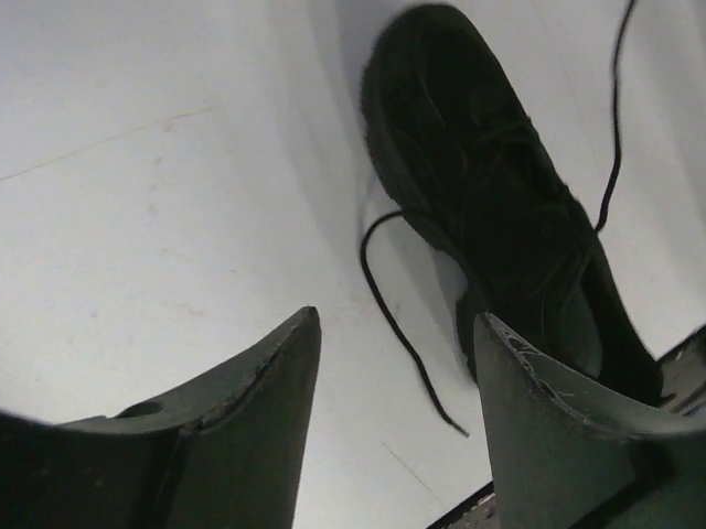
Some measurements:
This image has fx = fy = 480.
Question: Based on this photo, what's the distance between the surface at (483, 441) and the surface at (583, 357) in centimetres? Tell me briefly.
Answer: The Euclidean distance from the surface at (483, 441) to the surface at (583, 357) measures 11 centimeters.

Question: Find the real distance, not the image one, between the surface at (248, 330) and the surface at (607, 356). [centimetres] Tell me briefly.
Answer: Between the surface at (248, 330) and the surface at (607, 356), the distance is 22 centimeters.

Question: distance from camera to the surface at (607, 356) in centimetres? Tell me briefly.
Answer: The depth of the surface at (607, 356) is 28 centimeters.

